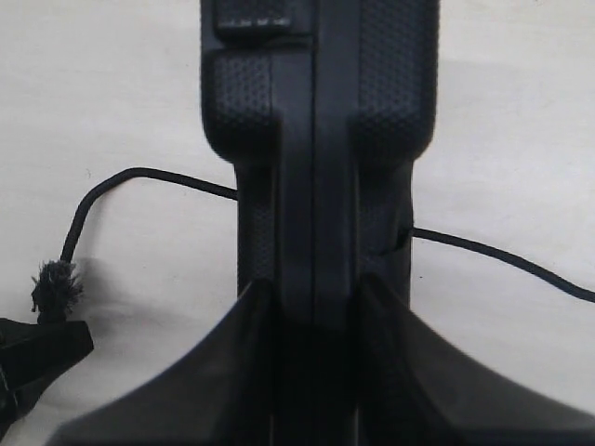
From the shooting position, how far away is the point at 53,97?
13.70 inches

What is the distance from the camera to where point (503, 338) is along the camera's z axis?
0.317 meters

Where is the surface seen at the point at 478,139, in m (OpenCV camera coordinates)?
(0.125, -0.044, 0.318)

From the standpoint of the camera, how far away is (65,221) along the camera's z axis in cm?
34.8

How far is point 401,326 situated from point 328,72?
0.184 ft

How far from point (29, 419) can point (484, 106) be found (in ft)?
1.339

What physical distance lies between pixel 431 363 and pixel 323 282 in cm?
3.4

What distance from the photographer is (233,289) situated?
336mm

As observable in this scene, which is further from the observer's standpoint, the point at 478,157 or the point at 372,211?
the point at 478,157

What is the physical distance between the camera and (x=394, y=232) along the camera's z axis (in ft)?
0.439

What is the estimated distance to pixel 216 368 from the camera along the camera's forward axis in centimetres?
7.4

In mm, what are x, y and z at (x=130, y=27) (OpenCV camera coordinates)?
(-123, -131, 342)

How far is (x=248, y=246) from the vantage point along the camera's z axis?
0.126 metres

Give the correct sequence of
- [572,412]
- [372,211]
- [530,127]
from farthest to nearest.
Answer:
[530,127]
[372,211]
[572,412]

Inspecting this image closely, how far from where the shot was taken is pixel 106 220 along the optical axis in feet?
1.132

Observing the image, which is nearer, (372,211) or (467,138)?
(372,211)

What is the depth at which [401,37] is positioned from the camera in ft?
0.337

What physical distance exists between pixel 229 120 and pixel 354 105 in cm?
2.9

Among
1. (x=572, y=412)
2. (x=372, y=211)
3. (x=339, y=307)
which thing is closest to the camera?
(x=572, y=412)

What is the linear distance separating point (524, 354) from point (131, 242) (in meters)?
0.290

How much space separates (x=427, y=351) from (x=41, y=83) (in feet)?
1.196

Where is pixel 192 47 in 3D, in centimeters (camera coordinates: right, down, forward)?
(-7.6, -11.5, 33.7)
